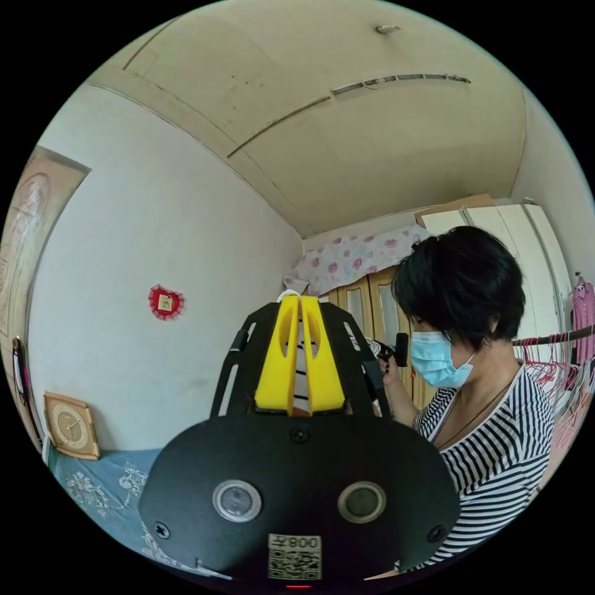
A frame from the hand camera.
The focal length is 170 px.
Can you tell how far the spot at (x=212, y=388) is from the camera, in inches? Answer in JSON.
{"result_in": 63.1}
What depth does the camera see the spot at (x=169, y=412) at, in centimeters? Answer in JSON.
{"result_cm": 116.0}
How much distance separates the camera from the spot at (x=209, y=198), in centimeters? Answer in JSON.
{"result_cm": 162.8}
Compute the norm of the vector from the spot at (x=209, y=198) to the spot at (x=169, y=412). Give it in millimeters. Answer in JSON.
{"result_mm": 2298}
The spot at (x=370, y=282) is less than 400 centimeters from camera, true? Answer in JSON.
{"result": true}
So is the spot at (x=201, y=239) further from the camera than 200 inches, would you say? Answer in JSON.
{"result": false}
